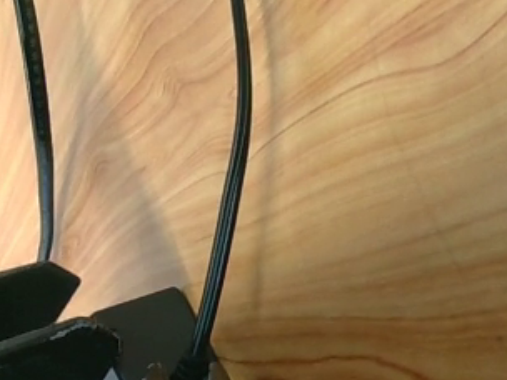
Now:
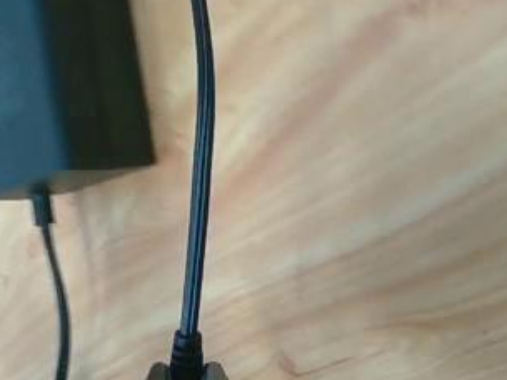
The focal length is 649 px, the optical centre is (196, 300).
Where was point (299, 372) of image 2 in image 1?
out of view
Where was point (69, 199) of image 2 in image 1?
out of view
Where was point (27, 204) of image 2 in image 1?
out of view
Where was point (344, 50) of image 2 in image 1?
out of view
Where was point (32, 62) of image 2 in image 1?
out of view
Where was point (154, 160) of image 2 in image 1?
out of view
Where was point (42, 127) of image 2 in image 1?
out of view
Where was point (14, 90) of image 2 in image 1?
out of view
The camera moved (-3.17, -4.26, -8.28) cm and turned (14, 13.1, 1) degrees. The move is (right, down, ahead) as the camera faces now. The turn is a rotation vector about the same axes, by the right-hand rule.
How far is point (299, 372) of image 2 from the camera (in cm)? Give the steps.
Match in image 1: out of view, so can't triangulate
Depth by eye ≈ 18.6 cm
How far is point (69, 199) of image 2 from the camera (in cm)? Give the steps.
Match in image 1: out of view, so can't triangulate
Depth by eye ≈ 25.6 cm
